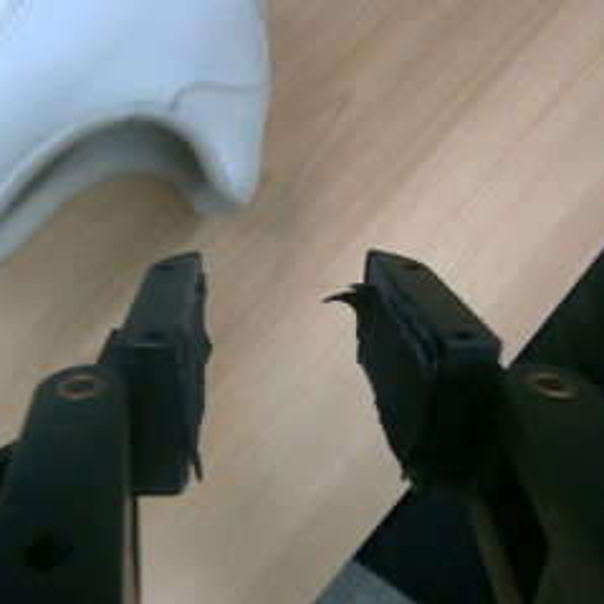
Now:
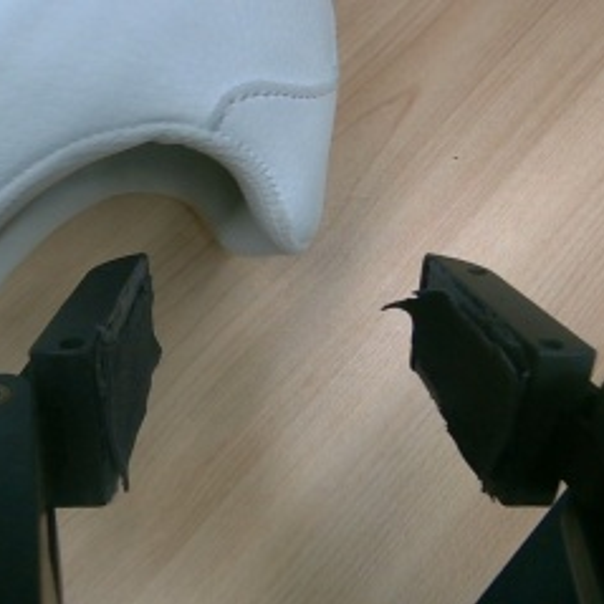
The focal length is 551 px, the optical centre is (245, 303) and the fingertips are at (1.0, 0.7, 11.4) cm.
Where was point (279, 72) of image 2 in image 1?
[218, 74]
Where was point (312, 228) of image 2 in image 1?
[250, 185]
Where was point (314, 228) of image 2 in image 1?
[252, 186]
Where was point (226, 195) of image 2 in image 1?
[192, 167]
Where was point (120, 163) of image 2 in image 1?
[114, 145]
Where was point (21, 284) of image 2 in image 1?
[43, 243]
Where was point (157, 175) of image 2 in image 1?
[142, 155]
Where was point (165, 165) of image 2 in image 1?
[146, 146]
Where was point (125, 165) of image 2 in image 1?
[118, 147]
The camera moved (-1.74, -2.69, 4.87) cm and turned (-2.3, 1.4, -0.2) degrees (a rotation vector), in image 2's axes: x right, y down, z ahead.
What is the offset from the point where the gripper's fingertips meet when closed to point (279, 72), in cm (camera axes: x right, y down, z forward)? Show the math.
Same point in image 1: (218, 74)
Lens distortion: small
Corrected for the turn = (218, 74) rotated by (2.3, -1.4, 0.2) degrees = (205, 47)
Parallax in x = 205 - 279 = -74 px
Pixels from centre = 205 - 245 = -40 px
Depth = (focal length * move right - pixels from centre * move ahead) / parallax = (551 * (-1.74) - (-40) * 4.87) / (-74) = (-958.74 - (-194.8)) / (-74) = -763.94 / (-74) = 10.3 cm
Right of the camera = (x - centre x) * depth / focal length = (279 - 245) * 10.3 / 551 = 0.6 cm
Down from the camera = (y - centre y) * depth / focal length = (72 - 303) * 10.3 / 551 = -4.3 cm
From the fingertips = (right, down, depth) - fingertips = (0.6, -4.3, 10.3) - (1.0, 0.7, 11.4) = (-0.4, -5.0, -1.1) cm
Would the fingertips close on that exact spot? no
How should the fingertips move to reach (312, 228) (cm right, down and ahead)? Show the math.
Same point in image 1: (250, 185)
Lens distortion: small
Corrected for the turn = (250, 185) rotated by (2.3, -1.4, 0.2) degrees = (237, 162)
Parallax in x = 237 - 312 = -75 px
Pixels from centre = 237 - 245 = -8 px
Depth = (focal length * move right - pixels from centre * move ahead) / parallax = (551 * (-1.74) - (-8) * 4.87) / (-75) = (-958.74 - (-38.96)) / (-75) = -919.78 / (-75) = 12.3 cm
Right of the camera = (x - centre x) * depth / focal length = (312 - 245) * 12.3 / 551 = 1.5 cm
Down from the camera = (y - centre y) * depth / focal length = (228 - 303) * 12.3 / 551 = -1.7 cm
From the fingertips = (right, down, depth) - fingertips = (1.5, -1.7, 12.3) - (1.0, 0.7, 11.4) = (0.5, -2.4, 0.9) cm
Would the fingertips close on that exact spot? no
